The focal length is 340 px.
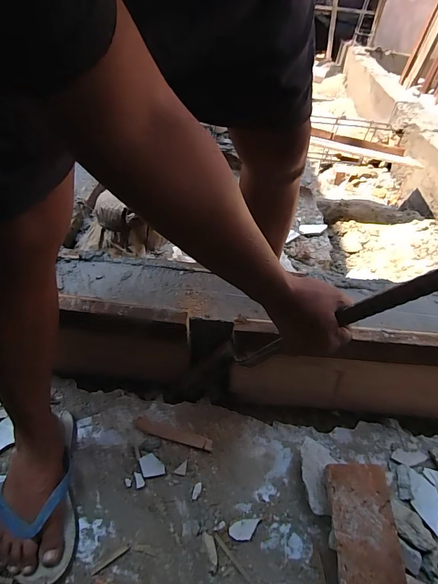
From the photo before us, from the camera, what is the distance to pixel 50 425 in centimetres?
54.7

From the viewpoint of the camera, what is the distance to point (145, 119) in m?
0.22

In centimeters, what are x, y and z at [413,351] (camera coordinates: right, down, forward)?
(33.0, 10.1, 58.4)

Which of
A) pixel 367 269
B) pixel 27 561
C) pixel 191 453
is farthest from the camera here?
pixel 367 269

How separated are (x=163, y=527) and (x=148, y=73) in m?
0.62

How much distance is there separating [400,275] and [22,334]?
115.8 cm

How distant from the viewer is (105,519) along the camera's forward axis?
21.91 inches

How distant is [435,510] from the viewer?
23.65 inches

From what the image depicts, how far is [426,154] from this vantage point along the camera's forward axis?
1.40 meters

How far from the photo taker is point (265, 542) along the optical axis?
1.834 feet

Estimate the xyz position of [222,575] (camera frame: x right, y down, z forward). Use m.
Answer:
(0.006, 0.429, 0.522)

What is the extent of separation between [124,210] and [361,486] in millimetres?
664

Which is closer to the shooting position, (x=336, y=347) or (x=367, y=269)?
(x=336, y=347)

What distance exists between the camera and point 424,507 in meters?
0.61

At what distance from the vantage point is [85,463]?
0.61 m

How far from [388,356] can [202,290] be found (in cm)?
35.2

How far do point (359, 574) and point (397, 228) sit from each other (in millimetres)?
1181

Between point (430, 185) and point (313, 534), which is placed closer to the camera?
point (313, 534)

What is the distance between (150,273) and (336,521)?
0.54 meters

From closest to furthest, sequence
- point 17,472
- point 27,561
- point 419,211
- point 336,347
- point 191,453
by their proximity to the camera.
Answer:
point 336,347 → point 27,561 → point 17,472 → point 191,453 → point 419,211

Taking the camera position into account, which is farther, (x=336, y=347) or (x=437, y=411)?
(x=437, y=411)

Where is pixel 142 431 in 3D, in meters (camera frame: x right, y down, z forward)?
(-0.147, 0.269, 0.661)

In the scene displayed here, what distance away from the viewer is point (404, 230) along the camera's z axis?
1328 mm
